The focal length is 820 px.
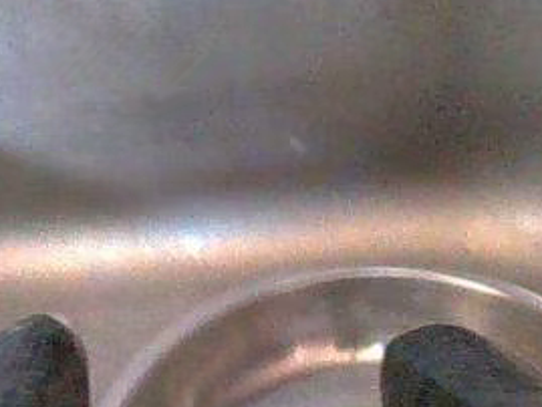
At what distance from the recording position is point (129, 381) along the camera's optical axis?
25.8cm

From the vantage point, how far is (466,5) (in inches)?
10.09

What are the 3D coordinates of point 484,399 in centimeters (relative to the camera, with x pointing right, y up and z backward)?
(2.0, -1.9, -7.8)

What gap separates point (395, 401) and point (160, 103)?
0.197 m

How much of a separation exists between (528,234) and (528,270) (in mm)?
13

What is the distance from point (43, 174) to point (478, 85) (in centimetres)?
15.3

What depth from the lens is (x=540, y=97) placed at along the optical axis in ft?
0.894

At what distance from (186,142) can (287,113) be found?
3.7 centimetres

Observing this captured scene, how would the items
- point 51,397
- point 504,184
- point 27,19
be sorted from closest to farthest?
point 51,397 < point 27,19 < point 504,184

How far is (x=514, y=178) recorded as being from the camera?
29.2 cm

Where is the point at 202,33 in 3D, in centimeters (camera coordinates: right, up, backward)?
(-2.2, 5.3, -26.0)

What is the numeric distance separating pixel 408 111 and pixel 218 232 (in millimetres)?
82

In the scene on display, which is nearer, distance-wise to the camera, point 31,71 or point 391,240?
point 31,71

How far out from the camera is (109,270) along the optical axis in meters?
0.310

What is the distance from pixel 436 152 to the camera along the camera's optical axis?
292mm

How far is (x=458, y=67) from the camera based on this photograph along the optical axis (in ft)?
0.889

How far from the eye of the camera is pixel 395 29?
26.1cm

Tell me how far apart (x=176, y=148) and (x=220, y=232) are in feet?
0.129

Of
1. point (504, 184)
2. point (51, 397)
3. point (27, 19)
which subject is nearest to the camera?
point (51, 397)

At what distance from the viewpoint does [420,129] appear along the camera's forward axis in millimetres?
286

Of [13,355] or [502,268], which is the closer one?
[13,355]

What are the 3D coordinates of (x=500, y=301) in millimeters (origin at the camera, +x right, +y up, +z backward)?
(79, -35, -291)

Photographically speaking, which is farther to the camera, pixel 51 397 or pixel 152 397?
pixel 152 397
